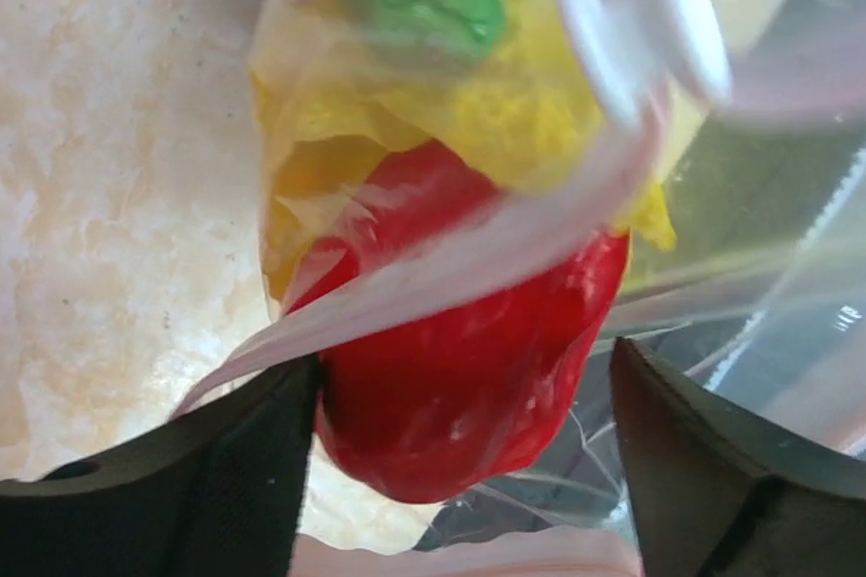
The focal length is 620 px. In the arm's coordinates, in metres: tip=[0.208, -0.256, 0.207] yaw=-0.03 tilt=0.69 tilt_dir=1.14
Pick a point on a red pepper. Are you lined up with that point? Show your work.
Red pepper: pixel (448, 390)
Spot straight below the gripper: (469, 355)
Gap right in the picture ≈ -0.012 m
Gap up in the picture ≈ 0.001 m
Picture right, in the arm's axes = (cos(yaw), sin(yaw)) = (cos(-0.03), sin(-0.03)) = (1.000, -0.030)
Picture up, in the arm's axes = (-sin(yaw), cos(yaw)) = (0.030, 1.000)
Move = gap right * picture right + gap up * picture up = -0.012 * (1.000, -0.030) + 0.001 * (0.030, 1.000) = (-0.012, 0.001) m
New position = tip + move = (0.208, -0.256) + (-0.012, 0.001) = (0.196, -0.255) m
Length of the move = sqrt((-0.012)^2 + 0.001^2) = 0.012 m
Lined up (within 0.02 m)? 0.012 < 0.02, so yes
